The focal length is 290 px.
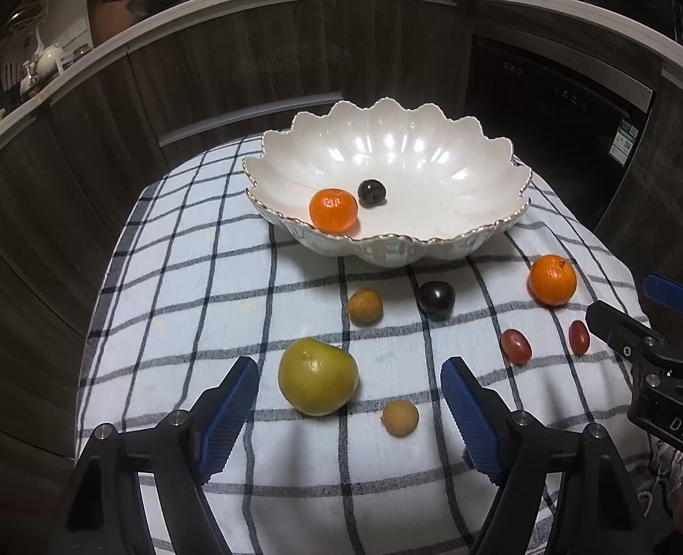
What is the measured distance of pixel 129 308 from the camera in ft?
0.759

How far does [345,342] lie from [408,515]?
130 millimetres

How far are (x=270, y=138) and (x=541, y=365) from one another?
0.348m

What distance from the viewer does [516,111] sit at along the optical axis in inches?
21.62

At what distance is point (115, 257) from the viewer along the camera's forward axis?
271 millimetres

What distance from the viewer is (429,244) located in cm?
18.1

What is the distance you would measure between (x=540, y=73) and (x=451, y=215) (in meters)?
0.546

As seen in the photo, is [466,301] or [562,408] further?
[466,301]

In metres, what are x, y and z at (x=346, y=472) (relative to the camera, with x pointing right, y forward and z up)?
(0.002, 0.146, -0.119)

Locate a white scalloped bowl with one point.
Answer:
[445, 171]

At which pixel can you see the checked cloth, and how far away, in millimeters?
[305, 480], 143 millimeters

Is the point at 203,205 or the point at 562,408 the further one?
the point at 203,205

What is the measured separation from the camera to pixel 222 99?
0.658 metres

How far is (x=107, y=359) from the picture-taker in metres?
0.196

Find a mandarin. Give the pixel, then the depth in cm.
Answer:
(333, 209), 24.0 cm

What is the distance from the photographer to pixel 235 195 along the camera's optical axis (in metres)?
0.330

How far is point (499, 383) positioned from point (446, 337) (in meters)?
0.054

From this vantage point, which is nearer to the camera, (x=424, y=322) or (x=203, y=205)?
(x=424, y=322)

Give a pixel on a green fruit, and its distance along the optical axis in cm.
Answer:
(316,375), 14.8 cm

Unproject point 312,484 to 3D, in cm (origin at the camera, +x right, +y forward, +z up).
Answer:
(-1.9, 14.2, -12.6)

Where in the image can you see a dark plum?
[371, 192]

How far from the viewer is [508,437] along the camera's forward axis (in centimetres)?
6.1
